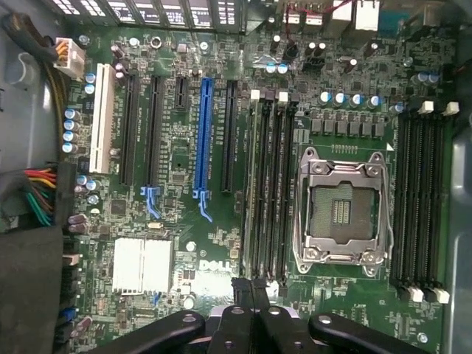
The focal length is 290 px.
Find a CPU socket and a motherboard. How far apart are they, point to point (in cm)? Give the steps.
CPU socket: at (341, 223), depth ≈ 23.6 cm
Motherboard: at (262, 154), depth ≈ 23.7 cm
Difference in the image plane ≈ 8.5 cm
Depth difference = 23.7 - 23.6 = 0.1 cm
Straight-line distance = sqrt(difference in the image plane^2 + depth difference^2) = sqrt(8.5^2 + 0.1^2) = 8.5 cm
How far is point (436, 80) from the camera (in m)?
0.233
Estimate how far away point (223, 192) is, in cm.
23.6
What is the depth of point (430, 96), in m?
0.240
